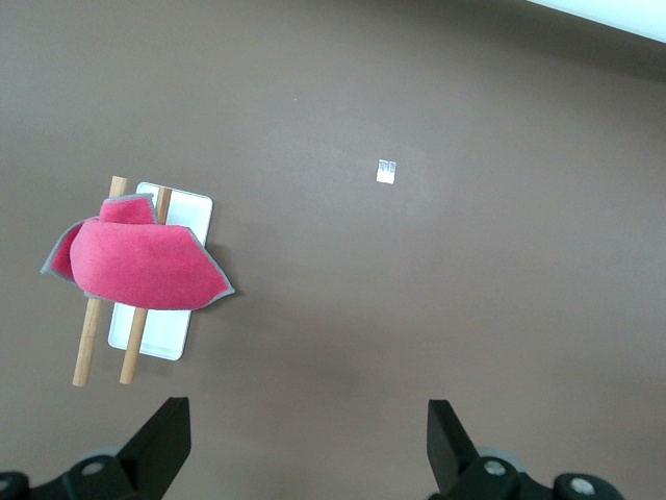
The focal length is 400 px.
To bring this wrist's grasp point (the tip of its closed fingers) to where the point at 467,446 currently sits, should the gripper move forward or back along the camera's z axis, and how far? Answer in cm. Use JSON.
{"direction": "back", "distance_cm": 4.8}

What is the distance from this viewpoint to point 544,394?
596 millimetres

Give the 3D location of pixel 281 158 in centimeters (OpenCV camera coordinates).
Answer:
(-7.6, -13.3, 56.3)

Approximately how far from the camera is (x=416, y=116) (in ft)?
1.846

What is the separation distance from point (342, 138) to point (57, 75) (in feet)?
1.312

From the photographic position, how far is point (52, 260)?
0.452 metres

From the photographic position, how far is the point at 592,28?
22.03 inches

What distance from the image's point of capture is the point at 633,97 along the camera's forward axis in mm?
568

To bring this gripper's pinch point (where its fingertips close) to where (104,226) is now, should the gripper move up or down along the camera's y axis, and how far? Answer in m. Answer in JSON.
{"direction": "up", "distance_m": 0.092}

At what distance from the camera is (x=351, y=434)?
1.948 feet

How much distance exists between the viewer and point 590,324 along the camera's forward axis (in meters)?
0.590

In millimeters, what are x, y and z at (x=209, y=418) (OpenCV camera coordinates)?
(-185, 239, 587)

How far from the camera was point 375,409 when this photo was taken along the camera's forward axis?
59.2cm

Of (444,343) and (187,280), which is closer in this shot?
(187,280)

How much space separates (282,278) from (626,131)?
1.753 ft

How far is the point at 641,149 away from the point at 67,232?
76.9cm

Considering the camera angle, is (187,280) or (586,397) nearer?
(187,280)

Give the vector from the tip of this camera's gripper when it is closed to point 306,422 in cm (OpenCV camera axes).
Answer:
(-3.4, 18.4, 42.7)

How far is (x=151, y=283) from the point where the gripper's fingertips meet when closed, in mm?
355

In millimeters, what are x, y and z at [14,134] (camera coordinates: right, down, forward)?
(-445, -165, 552)

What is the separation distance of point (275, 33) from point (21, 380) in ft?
2.005

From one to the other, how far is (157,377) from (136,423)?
3.00 inches

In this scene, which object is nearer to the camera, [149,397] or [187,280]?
[187,280]

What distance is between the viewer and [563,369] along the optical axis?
0.594 metres

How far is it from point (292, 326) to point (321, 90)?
334 millimetres
